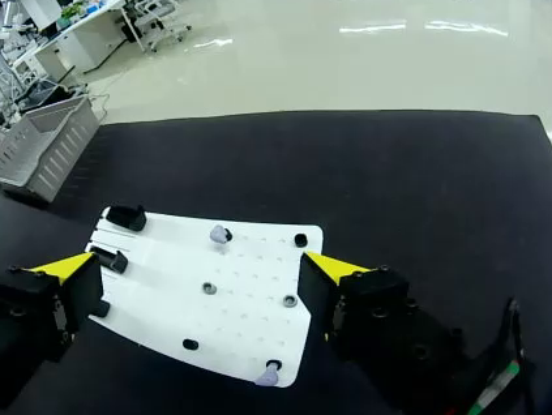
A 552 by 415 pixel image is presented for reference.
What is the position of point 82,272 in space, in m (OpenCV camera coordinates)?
(-0.069, 0.027, 0.083)

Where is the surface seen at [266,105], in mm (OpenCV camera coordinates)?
(-42, -621, 1611)

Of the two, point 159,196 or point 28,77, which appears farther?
point 28,77

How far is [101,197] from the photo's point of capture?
0.368 metres

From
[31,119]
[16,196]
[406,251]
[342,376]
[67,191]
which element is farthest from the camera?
[31,119]

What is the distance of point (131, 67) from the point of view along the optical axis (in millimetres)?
2491

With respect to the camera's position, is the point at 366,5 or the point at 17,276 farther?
the point at 366,5

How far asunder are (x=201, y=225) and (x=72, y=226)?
0.764 ft

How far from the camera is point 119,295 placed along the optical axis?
27.0cm

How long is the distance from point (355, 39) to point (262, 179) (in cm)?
204.5

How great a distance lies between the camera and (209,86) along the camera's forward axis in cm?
186.3

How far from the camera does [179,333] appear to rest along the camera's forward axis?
24.2cm

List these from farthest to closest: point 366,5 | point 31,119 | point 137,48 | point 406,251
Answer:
1. point 137,48
2. point 366,5
3. point 31,119
4. point 406,251

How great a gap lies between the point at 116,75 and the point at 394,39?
2.887 meters

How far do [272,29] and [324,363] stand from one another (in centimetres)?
266.8

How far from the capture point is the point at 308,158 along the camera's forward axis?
33.4 cm

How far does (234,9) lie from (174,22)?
0.882 m

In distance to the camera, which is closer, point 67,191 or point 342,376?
point 342,376

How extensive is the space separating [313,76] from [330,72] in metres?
0.122

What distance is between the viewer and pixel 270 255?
273 mm

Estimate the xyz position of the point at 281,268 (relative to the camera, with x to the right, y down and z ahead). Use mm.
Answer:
(7, 58, 264)

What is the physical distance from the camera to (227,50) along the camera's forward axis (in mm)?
2147

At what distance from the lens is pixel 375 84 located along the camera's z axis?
150.4 centimetres
